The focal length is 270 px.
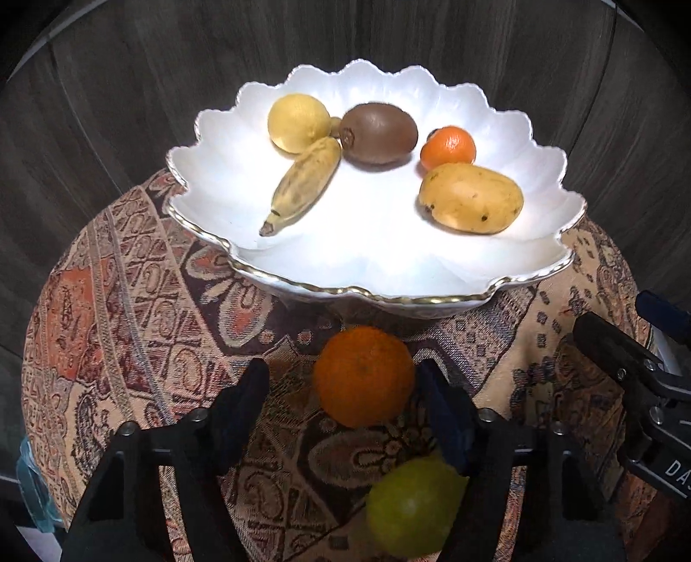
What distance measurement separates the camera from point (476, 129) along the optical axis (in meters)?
0.195

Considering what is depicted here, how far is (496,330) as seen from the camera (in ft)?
0.464

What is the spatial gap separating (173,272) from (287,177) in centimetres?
10.7

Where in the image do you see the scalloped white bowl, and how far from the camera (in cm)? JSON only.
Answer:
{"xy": [432, 298], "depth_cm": 7.6}

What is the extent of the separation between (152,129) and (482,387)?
43.8 centimetres

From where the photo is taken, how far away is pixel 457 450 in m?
0.065

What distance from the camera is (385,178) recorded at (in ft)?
0.645

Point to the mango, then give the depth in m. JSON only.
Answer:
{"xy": [471, 198], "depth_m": 0.142}

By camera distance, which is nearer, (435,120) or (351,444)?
(351,444)

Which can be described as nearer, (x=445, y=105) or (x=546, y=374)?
(x=546, y=374)

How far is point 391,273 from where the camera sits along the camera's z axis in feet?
0.495

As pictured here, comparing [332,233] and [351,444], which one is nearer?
[351,444]

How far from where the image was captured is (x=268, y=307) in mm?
153

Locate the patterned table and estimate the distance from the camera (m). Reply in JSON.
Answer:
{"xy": [130, 303], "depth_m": 0.153}

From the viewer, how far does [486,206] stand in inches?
5.53

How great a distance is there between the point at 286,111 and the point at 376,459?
0.807ft

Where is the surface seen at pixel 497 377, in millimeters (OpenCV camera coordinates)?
(89, 48, 128)

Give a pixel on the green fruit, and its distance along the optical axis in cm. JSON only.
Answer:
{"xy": [415, 506], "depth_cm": 6.9}

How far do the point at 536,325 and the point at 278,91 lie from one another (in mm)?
294

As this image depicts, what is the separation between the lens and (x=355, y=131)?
0.171 m

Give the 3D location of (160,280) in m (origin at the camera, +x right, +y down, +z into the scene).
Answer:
(-0.134, -0.009, 0.162)
